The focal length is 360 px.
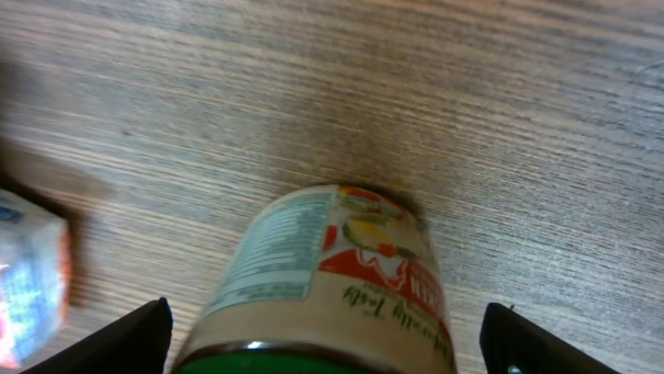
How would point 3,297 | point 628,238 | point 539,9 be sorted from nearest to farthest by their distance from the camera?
point 539,9
point 628,238
point 3,297

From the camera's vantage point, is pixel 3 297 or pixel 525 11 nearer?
pixel 525 11

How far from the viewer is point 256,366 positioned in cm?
6.0

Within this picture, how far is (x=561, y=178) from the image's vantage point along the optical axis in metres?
0.101

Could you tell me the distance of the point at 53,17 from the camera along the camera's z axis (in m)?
0.099

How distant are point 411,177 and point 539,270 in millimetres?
55

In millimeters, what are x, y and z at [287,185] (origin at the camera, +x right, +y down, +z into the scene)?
(-15, 0, 116)

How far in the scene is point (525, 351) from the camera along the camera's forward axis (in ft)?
0.243

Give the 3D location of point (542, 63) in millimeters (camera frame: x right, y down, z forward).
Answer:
(52, -30, 88)

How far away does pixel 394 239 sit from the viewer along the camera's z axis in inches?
3.64

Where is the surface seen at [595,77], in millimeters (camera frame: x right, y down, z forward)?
(64, -27, 88)

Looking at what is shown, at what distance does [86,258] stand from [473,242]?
156 mm

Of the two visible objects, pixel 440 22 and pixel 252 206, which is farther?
pixel 252 206

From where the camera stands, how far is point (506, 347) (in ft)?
0.266

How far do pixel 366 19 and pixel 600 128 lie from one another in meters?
0.067

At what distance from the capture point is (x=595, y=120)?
9.2cm

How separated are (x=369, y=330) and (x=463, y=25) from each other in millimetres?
73

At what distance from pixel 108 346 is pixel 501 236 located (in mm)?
109

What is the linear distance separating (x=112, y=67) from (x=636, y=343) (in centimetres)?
19.8

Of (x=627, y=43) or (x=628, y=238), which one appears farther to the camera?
(x=628, y=238)

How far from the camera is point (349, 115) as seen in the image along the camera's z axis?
0.332ft

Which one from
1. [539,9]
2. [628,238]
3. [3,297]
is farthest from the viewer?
[3,297]

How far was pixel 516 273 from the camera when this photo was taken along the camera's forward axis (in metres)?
0.120
